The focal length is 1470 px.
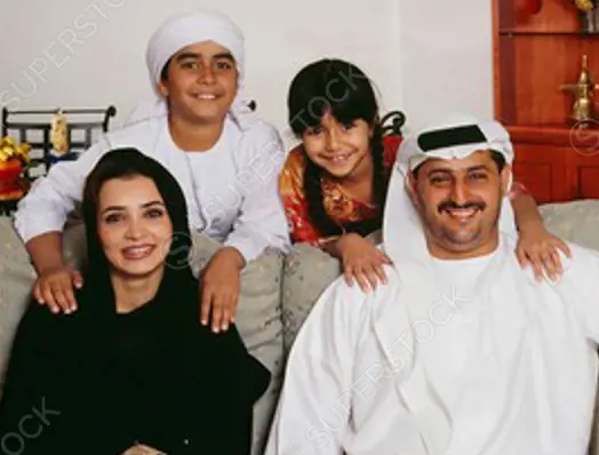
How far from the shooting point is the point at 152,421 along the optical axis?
2.79 meters

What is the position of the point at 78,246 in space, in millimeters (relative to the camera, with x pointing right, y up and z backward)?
(-480, -41, -3214)

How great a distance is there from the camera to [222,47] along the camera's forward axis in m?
3.26

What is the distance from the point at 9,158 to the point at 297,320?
107 inches

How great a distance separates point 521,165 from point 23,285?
3.37 m

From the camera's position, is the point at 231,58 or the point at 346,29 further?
the point at 346,29

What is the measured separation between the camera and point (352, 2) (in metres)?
6.82

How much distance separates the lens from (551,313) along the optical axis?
9.30 ft

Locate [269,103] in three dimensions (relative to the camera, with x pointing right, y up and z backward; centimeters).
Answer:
(-14, 58, -691)

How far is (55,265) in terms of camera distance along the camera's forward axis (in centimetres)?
305

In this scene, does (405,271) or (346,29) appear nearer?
(405,271)

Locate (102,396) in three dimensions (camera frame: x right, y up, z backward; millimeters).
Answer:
(-375, -322, -2815)

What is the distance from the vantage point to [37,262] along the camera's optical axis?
3.10 metres

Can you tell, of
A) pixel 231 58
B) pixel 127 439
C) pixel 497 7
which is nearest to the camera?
pixel 127 439

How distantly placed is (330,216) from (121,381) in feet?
2.21

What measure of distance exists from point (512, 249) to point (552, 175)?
3.16m

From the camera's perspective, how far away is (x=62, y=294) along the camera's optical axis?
9.67 ft

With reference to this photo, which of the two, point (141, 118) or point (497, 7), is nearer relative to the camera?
point (141, 118)

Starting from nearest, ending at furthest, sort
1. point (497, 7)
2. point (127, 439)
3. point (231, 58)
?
point (127, 439), point (231, 58), point (497, 7)

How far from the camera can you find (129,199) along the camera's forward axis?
2.82 m

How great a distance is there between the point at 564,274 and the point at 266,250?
68cm

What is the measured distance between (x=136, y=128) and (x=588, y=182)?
2.98 m

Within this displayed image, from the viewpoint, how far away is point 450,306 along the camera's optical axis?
9.35 feet
